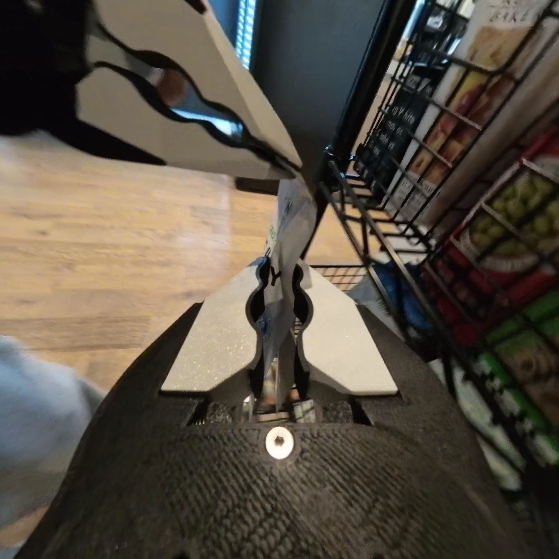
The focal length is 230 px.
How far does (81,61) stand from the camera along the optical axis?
0.104m

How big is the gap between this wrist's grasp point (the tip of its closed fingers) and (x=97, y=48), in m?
0.196

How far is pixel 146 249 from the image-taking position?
4.732ft

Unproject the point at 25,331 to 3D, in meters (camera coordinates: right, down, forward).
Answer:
(-1.091, 0.223, 1.008)

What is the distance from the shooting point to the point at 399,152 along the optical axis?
20.5 cm

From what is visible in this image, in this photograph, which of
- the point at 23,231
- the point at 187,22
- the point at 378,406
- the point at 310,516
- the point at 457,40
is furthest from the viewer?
the point at 23,231

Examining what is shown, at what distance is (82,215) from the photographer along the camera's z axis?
150.2cm

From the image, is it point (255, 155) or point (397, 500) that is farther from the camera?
point (255, 155)

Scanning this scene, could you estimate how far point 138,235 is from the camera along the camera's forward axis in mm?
1504

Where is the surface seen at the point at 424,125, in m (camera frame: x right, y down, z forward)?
(0.110, -0.117, 0.177)

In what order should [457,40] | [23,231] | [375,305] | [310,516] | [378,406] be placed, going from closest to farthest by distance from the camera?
[310,516] → [378,406] → [457,40] → [375,305] → [23,231]

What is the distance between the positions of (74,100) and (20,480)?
45.7 centimetres

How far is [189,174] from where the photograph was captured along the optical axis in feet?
6.895

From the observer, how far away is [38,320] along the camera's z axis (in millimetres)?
1048

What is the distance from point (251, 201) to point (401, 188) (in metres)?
1.986

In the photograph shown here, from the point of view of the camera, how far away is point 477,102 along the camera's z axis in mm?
142

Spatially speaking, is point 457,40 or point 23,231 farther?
point 23,231

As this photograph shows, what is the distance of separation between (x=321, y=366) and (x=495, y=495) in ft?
0.136

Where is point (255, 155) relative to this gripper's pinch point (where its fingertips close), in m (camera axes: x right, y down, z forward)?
(-0.012, -0.047, -0.038)

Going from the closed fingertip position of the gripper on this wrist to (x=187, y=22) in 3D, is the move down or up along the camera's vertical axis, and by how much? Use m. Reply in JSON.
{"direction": "up", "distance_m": 0.085}

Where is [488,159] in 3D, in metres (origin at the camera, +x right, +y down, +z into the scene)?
(0.125, -0.072, 0.140)

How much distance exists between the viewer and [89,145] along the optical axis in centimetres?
11.6

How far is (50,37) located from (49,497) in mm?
565

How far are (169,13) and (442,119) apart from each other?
0.566ft

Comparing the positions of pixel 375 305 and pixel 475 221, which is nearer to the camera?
pixel 475 221

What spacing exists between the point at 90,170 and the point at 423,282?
2.406 metres

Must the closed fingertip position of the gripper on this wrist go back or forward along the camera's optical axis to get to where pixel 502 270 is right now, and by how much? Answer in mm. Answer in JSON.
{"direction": "back", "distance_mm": 39}
